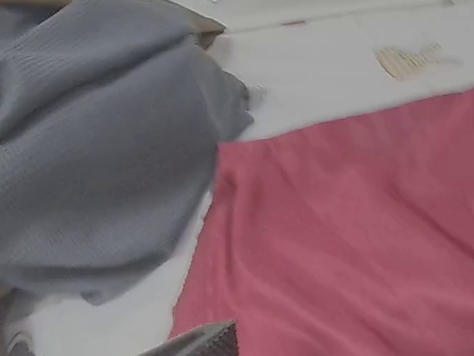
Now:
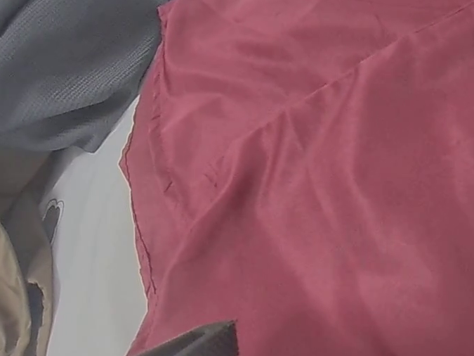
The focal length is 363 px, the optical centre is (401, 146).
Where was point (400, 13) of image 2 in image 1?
out of view
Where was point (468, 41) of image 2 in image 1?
out of view
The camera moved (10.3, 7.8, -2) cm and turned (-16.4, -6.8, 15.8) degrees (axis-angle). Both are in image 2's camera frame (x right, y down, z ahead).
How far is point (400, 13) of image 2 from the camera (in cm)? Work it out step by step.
Same point in image 1: out of view, so can't triangulate
Depth ≈ 17.7 cm
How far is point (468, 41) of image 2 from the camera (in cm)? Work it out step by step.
Same point in image 1: out of view, so can't triangulate
Depth ≈ 15.3 cm
